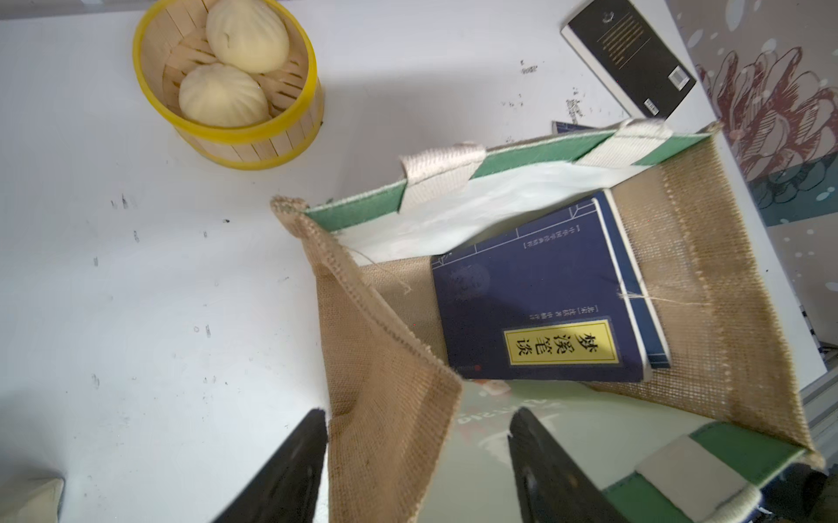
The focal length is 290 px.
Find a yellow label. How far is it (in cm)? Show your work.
Position in the image: (580, 342)
Edges: (508, 351), (613, 341)
Apparent size = √((613 − 508)² + (351 − 341)²) = 105 px
Actual size ≈ 7.9 cm
Distance = focal length × actual size / apparent size = 290 × 7.9 / 105 = 21.8 cm
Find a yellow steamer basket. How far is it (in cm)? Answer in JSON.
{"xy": [170, 37], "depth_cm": 30.7}
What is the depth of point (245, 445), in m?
0.29
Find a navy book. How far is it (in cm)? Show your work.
Position in the image: (539, 313)
Edges: (447, 352), (641, 278)
Apparent size = √((641 − 447)² + (352 − 278)²) = 208 px
Actual size ≈ 18.2 cm
Distance = focal length × actual size / apparent size = 290 × 18.2 / 208 = 25.4 cm
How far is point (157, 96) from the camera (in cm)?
28.0
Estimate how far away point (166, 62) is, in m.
0.31
